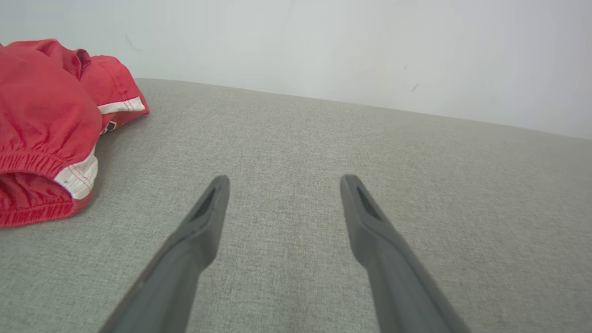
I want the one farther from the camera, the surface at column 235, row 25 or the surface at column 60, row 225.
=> The surface at column 235, row 25.
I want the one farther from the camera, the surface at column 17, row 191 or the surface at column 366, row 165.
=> The surface at column 366, row 165.
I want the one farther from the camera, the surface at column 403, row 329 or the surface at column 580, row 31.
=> The surface at column 580, row 31.
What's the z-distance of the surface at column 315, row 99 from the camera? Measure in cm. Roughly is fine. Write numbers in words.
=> Forty-five centimetres.
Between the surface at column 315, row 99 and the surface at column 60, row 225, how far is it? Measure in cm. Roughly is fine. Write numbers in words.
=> Thirty-six centimetres.
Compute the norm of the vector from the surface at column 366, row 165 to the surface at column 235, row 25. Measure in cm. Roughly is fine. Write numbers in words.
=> Forty-two centimetres.
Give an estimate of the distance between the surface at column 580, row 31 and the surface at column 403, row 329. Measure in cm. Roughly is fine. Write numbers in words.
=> Seventy-seven centimetres.
